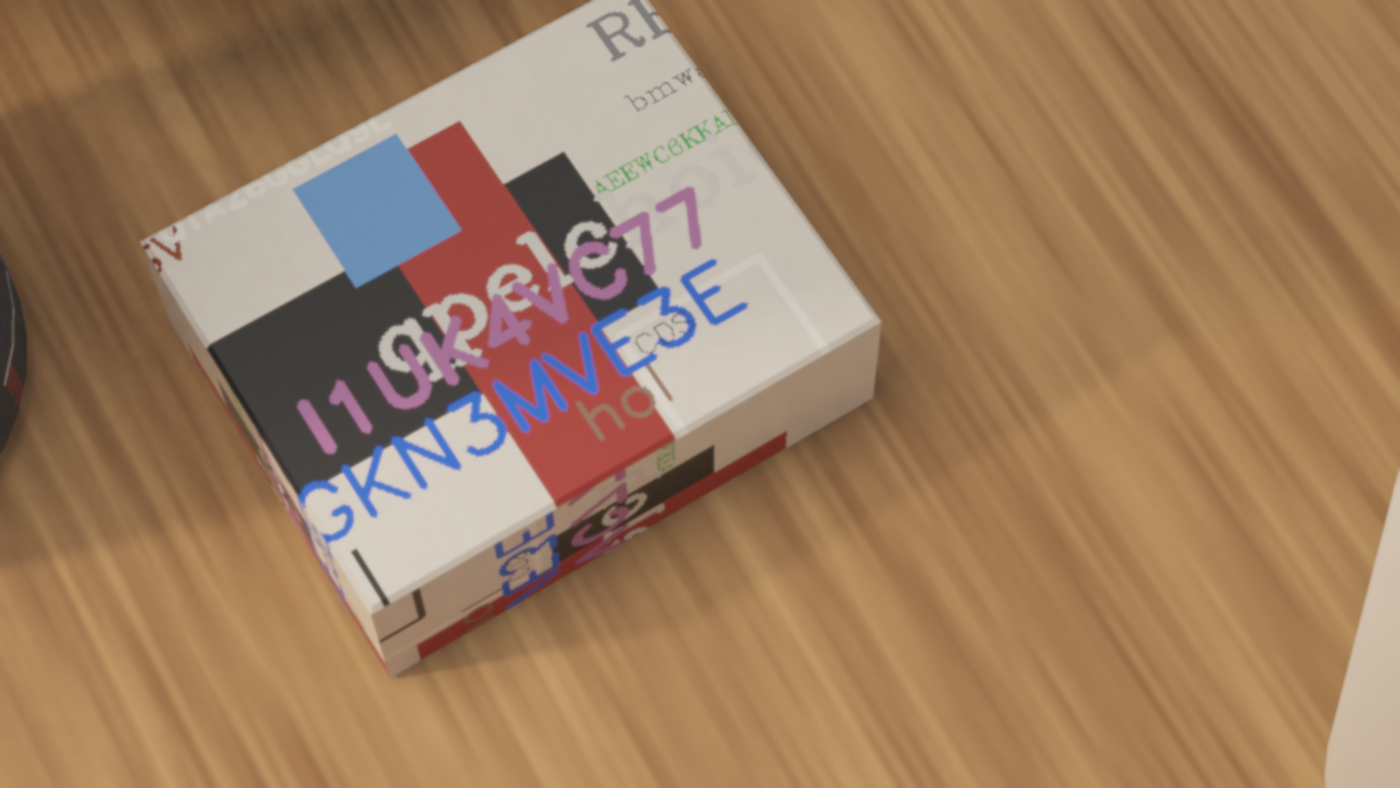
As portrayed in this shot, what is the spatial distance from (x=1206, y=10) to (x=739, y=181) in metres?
0.093

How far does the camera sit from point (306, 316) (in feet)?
1.417

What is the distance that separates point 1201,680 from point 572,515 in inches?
3.74

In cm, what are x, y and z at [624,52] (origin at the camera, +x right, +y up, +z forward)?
(-1.1, 5.1, 45.0)

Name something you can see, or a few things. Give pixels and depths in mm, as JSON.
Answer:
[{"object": "box", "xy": [514, 323], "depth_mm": 431}]

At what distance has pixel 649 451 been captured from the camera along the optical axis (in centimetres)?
42.3

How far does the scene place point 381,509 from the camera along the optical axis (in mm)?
419

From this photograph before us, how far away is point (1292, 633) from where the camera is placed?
440 mm

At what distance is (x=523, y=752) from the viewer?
1.423 feet

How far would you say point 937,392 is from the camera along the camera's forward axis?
457 mm

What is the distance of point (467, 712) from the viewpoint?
43.6cm

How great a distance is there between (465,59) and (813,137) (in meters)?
0.057

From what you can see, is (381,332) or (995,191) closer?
(381,332)

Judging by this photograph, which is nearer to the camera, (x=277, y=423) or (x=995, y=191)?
(x=277, y=423)

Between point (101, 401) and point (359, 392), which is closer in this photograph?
point (359, 392)

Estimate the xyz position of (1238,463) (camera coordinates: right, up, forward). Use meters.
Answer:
(0.081, -0.010, 0.452)

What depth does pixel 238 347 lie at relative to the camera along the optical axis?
43.0cm
